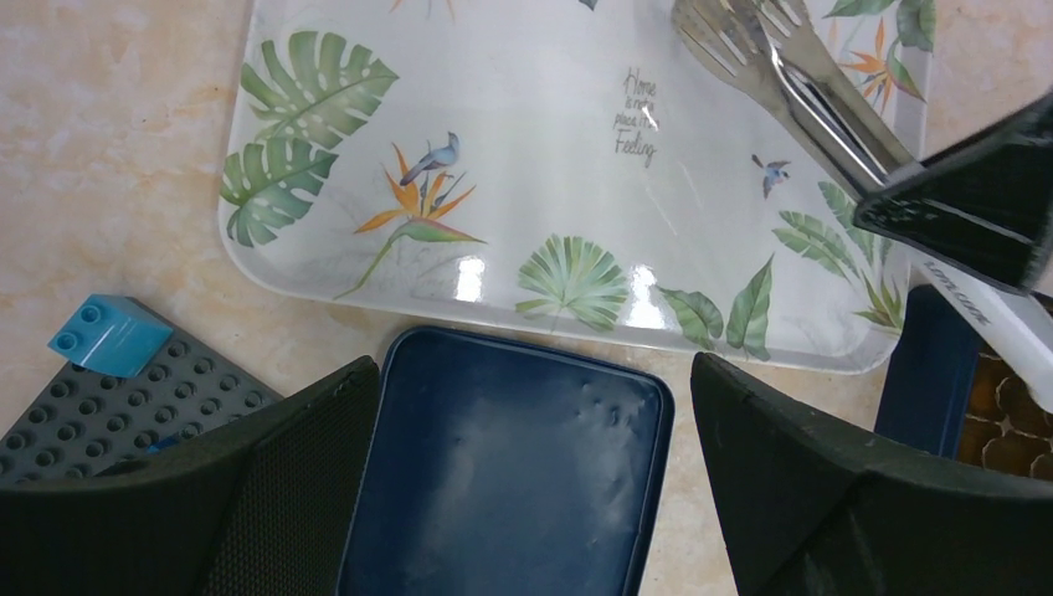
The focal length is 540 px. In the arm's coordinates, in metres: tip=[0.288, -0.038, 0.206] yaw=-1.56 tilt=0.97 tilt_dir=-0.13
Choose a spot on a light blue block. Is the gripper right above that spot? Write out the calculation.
Light blue block: pixel (111, 335)
Where the gripper would land: (475, 355)
Error right in the picture ≈ -0.183 m
Error up in the picture ≈ 0.011 m
Picture right, in the arm's axes = (cos(yaw), sin(yaw)) = (cos(-1.56), sin(-1.56)) = (0.011, -1.000)
Picture up, in the arm's axes = (-sin(yaw), cos(yaw)) = (1.000, 0.011)
Move = error right × picture right + error up × picture up = -0.183 × (0.011, -1.000) + 0.011 × (1.000, 0.011) = (0.009, 0.183) m
New position = tip + move = (0.288, -0.038) + (0.009, 0.183) = (0.297, 0.145) m
Length of the move = √(0.009² + 0.183²) = 0.183 m
Lined up (within 0.02 m)? 0.183 ≥ 0.02, so no
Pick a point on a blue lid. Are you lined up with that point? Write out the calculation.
Blue lid: pixel (517, 465)
Where the gripper would land: (475, 355)
Error right in the picture ≈ 0.026 m
Error up in the picture ≈ -0.069 m
Picture right, in the arm's axes = (cos(yaw), sin(yaw)) = (cos(-1.56), sin(-1.56)) = (0.011, -1.000)
Picture up, in the arm's axes = (-sin(yaw), cos(yaw)) = (1.000, 0.011)
Move = error right × picture right + error up × picture up = 0.026 × (0.011, -1.000) + (-0.069) × (1.000, 0.011) = (-0.069, -0.027) m
New position = tip + move = (0.288, -0.038) + (-0.069, -0.027) = (0.219, -0.065) m
Length of the move = √((-0.069)² + (-0.027)²) = 0.074 m
Lined up (within 0.02 m)? 0.074 ≥ 0.02, so no
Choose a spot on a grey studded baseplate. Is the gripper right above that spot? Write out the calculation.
Grey studded baseplate: pixel (97, 419)
Where the gripper would land: (475, 355)
Error right in the picture ≈ -0.203 m
Error up in the picture ≈ -0.034 m
Picture right, in the arm's axes = (cos(yaw), sin(yaw)) = (cos(-1.56), sin(-1.56)) = (0.011, -1.000)
Picture up, in the arm's axes = (-sin(yaw), cos(yaw)) = (1.000, 0.011)
Move = error right × picture right + error up × picture up = -0.203 × (0.011, -1.000) + (-0.034) × (1.000, 0.011) = (-0.036, 0.203) m
New position = tip + move = (0.288, -0.038) + (-0.036, 0.203) = (0.252, 0.165) m
Length of the move = √((-0.036)² + 0.203²) = 0.206 m
Lined up (within 0.02 m)? 0.206 ≥ 0.02, so no
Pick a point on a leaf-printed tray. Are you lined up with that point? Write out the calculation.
Leaf-printed tray: pixel (498, 168)
Where the gripper would land: (475, 355)
Error right in the picture ≈ 0.011 m
Error up in the picture ≈ 0.116 m
Picture right, in the arm's axes = (cos(yaw), sin(yaw)) = (cos(-1.56), sin(-1.56)) = (0.011, -1.000)
Picture up, in the arm's axes = (-sin(yaw), cos(yaw)) = (1.000, 0.011)
Move = error right × picture right + error up × picture up = 0.011 × (0.011, -1.000) + 0.116 × (1.000, 0.011) = (0.116, -0.010) m
New position = tip + move = (0.288, -0.038) + (0.116, -0.010) = (0.404, -0.048) m
Length of the move = √(0.116² + (-0.010)²) = 0.116 m
Lined up (within 0.02 m)? 0.116 ≥ 0.02, so no
